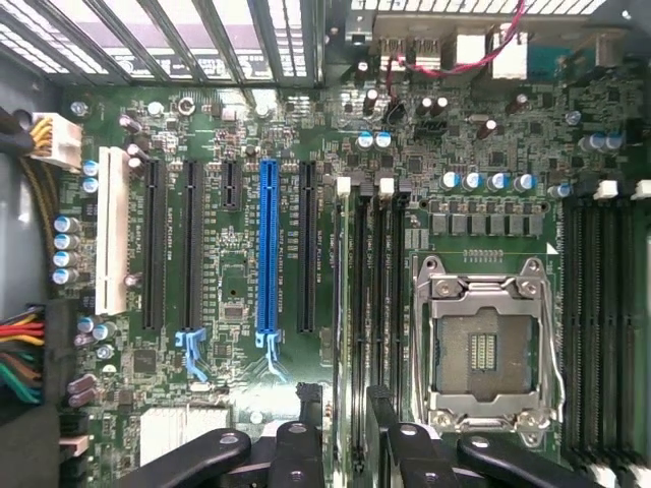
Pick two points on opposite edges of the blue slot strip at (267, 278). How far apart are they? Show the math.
Physical size ≈ 9.8 cm
Endpoints: (266, 346), (270, 160)
Size in pixels = sqrt((270 - 266)^2 + (346 - 160)^2) = 186 px
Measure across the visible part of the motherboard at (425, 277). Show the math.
Physical size ≈ 32.2 cm
Endpoints: (60, 292), (642, 269)
Size in pixels = sqrt((642 - 60)^2 + (292 - 269)^2) = 582 px
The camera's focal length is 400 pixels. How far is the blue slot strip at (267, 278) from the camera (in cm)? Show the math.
Depth = focal length * physical size / size in pixels = 400 * 9.8 / 186 = 21.1 cm
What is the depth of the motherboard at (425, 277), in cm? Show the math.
Depth = focal length * physical size / size in pixels = 400 * 32.2 / 582 = 22.1 cm
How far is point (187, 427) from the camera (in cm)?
20.8
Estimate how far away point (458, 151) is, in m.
0.22
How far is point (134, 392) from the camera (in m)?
0.22
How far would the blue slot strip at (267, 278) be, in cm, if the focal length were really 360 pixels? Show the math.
Depth = focal length * physical size / size in pixels = 360 * 9.8 / 186 = 19.0 cm
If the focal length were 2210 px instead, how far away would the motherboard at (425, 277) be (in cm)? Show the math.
Depth = focal length * physical size / size in pixels = 2210 * 32.2 / 582 = 122.3 cm
